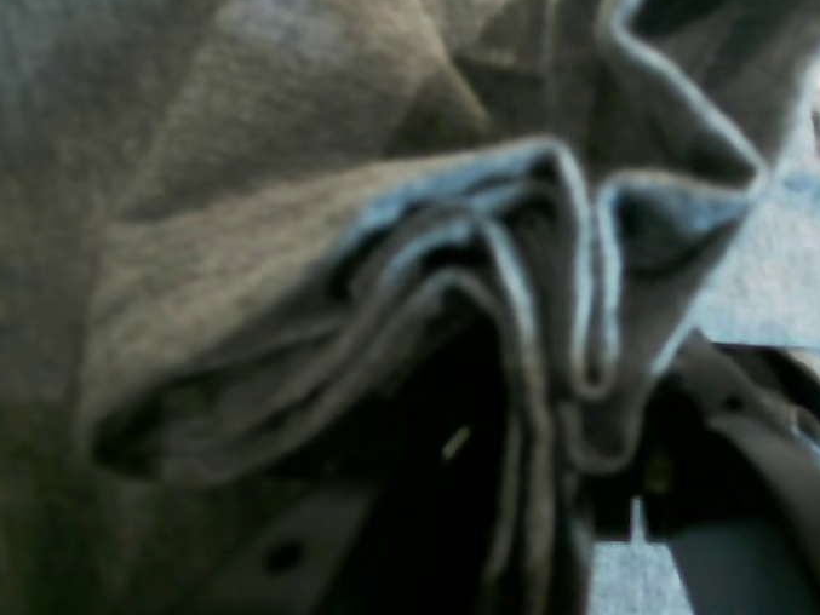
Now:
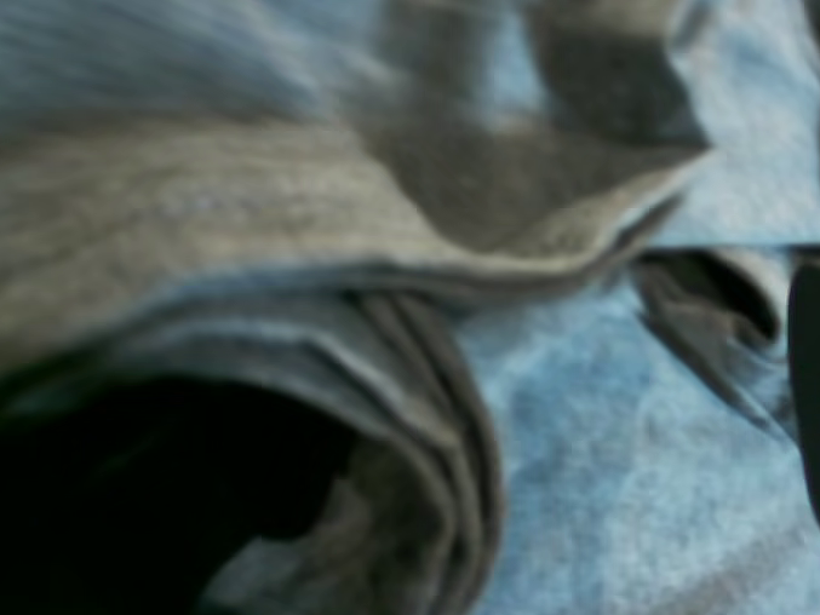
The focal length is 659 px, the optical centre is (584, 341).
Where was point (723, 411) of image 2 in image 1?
hidden
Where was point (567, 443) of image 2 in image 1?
hidden
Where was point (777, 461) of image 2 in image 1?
out of view
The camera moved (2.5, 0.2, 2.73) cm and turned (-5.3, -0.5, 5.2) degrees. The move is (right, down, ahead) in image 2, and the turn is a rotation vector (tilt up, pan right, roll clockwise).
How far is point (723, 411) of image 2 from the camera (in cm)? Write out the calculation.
In image 1: hidden, so can't triangulate
Depth by eye ≈ 13.5 cm
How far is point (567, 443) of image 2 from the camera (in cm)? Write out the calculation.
In image 1: hidden, so can't triangulate
Depth by eye ≈ 12.6 cm
